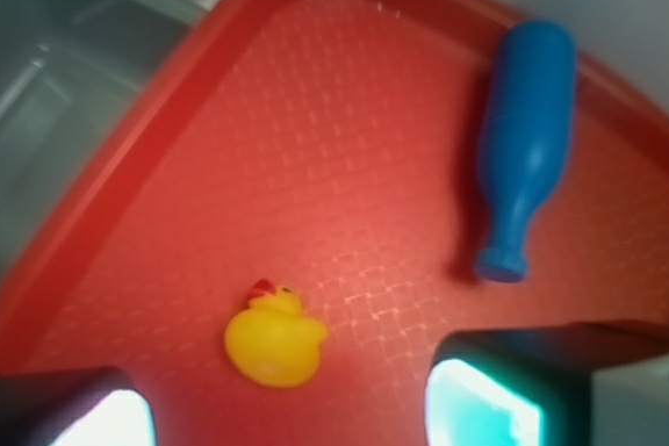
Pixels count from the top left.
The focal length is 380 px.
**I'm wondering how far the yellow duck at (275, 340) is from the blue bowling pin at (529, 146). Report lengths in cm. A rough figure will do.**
Roughly 11 cm.

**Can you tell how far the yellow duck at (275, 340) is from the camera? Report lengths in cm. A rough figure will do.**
Roughly 12 cm.

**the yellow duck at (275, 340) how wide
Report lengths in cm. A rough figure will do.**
Roughly 3 cm.

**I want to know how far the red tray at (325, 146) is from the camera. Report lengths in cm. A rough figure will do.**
Roughly 16 cm.

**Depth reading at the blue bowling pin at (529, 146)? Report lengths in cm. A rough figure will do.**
Roughly 13 cm.

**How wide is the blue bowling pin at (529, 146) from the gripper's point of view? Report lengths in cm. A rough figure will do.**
Roughly 3 cm.

